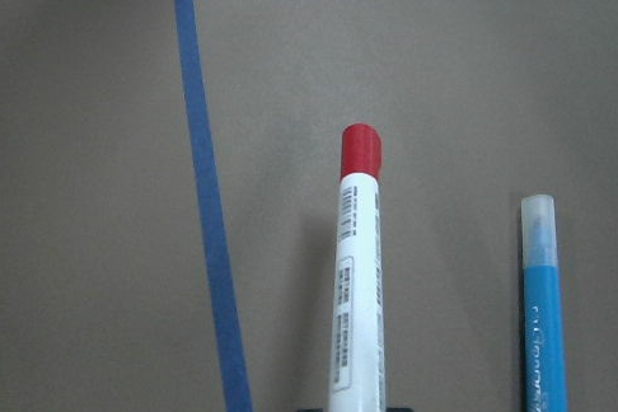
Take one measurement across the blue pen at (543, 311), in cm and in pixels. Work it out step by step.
Physical size ≈ 1.5 cm
Edge pixels: (524, 313), (559, 311)
Apparent size = √((559 − 524)² + (313 − 311)²) = 35 px
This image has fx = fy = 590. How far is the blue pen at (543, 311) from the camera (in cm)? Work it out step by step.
Depth = focal length × physical size ÷ apparent size = 590 × 1.5 ÷ 35 = 25.3 cm
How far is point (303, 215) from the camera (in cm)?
27.4
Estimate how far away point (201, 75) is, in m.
0.304
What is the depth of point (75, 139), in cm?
27.5
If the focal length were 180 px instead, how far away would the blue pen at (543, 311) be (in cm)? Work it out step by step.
Depth = focal length × physical size ÷ apparent size = 180 × 1.5 ÷ 35 = 7.7 cm
